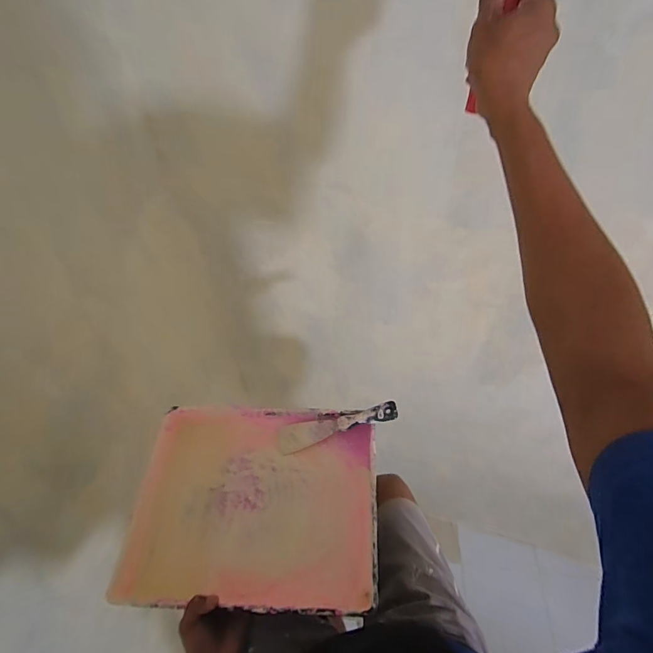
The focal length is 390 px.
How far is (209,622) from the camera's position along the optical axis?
484mm

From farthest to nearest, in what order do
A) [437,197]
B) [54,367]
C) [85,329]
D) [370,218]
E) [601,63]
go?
[370,218] > [437,197] > [85,329] > [54,367] > [601,63]

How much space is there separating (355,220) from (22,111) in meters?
0.63

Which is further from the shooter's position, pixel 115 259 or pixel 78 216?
pixel 115 259

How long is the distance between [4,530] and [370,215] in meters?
0.86

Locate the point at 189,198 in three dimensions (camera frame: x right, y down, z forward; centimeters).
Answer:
(-33.9, -31.6, 97.1)

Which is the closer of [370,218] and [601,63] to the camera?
[601,63]

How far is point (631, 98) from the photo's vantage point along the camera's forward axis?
0.59 meters

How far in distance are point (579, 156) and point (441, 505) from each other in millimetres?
1928

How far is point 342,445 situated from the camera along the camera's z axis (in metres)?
0.65

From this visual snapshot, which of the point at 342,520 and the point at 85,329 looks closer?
the point at 342,520

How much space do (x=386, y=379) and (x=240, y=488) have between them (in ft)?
2.77

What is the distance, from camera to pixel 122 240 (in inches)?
32.53

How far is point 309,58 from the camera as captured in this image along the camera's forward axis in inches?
27.65

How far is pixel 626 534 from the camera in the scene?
0.718ft

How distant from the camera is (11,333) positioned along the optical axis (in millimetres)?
591

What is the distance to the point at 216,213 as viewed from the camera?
3.292ft

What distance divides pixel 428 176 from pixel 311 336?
2.257 ft

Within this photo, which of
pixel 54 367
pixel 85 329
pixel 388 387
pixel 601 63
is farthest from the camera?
pixel 388 387

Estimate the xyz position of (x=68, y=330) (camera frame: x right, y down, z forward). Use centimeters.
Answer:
(-45.1, 0.7, 68.8)

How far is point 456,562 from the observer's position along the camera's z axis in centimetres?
216.0

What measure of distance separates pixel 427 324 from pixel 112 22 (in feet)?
3.16

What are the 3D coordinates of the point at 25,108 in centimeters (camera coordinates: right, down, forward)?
(-45.6, -33.0, 59.5)
